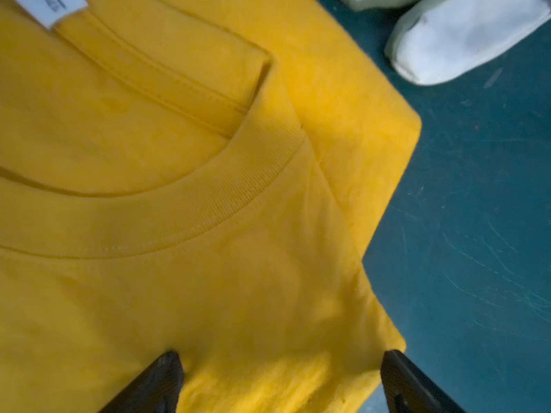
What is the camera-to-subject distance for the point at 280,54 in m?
0.091

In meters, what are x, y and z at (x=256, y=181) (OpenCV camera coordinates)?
(-0.007, -0.009, 0.092)

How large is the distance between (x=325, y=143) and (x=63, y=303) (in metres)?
0.115

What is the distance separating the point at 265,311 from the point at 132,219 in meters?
0.062

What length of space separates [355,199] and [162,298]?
87 millimetres

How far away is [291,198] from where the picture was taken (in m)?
0.095

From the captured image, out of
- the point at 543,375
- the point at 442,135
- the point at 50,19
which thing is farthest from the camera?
the point at 543,375

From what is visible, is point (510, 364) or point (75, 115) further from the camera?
point (510, 364)

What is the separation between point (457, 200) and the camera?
4.65 inches

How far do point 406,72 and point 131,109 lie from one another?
4.45 inches

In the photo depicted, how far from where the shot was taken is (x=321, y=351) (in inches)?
3.80

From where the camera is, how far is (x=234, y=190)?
91 mm

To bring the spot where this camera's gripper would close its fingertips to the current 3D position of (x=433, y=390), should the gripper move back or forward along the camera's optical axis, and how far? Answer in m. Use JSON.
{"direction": "back", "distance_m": 0.024}

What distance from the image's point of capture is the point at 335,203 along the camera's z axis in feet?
0.315

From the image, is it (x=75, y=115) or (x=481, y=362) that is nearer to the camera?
(x=75, y=115)

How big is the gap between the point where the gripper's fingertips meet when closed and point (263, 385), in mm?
17

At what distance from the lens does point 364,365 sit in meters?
0.094

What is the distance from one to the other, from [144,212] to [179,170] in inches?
0.78

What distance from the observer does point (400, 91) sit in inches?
4.28

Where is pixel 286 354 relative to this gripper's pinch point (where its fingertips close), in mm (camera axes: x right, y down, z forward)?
(1, 3, 2)

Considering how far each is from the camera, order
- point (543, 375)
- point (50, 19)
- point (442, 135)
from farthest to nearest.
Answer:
1. point (543, 375)
2. point (442, 135)
3. point (50, 19)

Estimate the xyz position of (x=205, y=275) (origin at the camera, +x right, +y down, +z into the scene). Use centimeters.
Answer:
(-2.8, 2.6, 9.3)

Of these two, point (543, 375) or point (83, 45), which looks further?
point (543, 375)

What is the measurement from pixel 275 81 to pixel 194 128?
0.036 metres

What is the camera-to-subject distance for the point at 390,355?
85 mm

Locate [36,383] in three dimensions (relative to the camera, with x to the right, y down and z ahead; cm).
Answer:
(-8.9, 6.2, 8.6)

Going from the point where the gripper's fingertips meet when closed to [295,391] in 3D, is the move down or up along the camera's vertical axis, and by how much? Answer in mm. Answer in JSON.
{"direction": "down", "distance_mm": 20}
